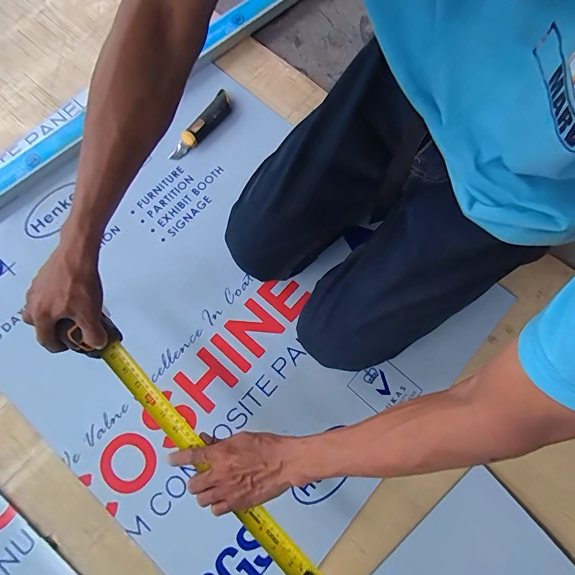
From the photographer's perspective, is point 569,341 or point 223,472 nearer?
point 569,341

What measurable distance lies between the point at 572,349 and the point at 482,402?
0.081 meters

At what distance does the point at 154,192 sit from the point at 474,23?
1.783 ft

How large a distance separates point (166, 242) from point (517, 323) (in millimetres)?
601

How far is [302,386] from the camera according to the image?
58.7cm

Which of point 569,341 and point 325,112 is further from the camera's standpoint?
point 325,112

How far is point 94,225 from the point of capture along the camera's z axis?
15.01 inches

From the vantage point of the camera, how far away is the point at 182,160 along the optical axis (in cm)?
68.4

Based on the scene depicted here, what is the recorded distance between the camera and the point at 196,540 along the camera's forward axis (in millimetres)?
525

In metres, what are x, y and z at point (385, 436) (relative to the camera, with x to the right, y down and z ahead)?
(0.087, 0.132, 0.332)

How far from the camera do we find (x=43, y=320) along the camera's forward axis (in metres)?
0.405

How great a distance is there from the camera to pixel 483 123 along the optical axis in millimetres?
319

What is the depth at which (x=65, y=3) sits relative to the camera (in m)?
0.761

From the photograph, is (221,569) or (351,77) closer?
(351,77)

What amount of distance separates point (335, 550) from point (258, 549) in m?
0.108

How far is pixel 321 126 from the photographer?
453 mm

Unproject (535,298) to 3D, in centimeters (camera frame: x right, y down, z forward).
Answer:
(41.6, 1.9, 62.8)

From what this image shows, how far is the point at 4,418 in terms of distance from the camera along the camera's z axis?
1.879ft

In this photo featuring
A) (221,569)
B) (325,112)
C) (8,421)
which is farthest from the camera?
(8,421)

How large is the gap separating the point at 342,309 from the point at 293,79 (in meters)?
0.506

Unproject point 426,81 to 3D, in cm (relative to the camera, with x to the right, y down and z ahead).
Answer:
(12.0, -17.9, 32.5)

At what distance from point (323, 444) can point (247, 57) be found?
0.712 m

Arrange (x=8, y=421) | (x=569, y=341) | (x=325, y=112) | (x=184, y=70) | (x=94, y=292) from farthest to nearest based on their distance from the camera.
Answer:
(x=8, y=421) → (x=325, y=112) → (x=94, y=292) → (x=184, y=70) → (x=569, y=341)
